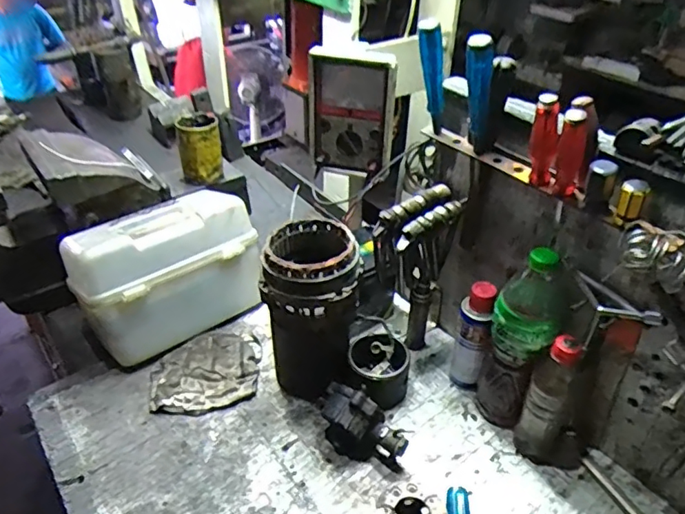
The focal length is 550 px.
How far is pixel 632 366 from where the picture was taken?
632mm

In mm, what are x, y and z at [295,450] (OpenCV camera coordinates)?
(-62, 256, 726)

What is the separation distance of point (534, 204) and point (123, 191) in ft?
2.123

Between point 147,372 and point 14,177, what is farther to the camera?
point 14,177

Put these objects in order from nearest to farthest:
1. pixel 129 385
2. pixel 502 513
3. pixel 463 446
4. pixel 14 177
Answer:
1. pixel 502 513
2. pixel 463 446
3. pixel 129 385
4. pixel 14 177

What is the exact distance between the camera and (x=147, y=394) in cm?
78.9

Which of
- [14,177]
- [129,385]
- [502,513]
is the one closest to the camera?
[502,513]

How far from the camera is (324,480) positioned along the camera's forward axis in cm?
69.2

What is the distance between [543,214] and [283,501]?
0.466 meters

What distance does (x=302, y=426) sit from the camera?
2.483 feet

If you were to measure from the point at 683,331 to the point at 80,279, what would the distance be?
0.741 meters

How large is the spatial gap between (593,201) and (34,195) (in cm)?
119.6

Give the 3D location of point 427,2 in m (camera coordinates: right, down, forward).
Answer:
(0.196, -0.587, 1.265)

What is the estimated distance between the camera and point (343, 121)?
792 millimetres

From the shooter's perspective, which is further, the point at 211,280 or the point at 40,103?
the point at 40,103

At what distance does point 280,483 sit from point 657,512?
1.496 feet

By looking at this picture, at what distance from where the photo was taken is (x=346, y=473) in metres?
0.699

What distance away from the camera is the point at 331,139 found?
0.810 m

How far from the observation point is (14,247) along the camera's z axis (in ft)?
2.867

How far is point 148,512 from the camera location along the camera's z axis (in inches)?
25.82

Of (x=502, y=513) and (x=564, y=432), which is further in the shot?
(x=564, y=432)

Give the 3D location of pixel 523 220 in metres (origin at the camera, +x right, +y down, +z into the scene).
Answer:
(0.223, -0.045, 0.675)

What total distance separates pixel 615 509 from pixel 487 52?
553mm
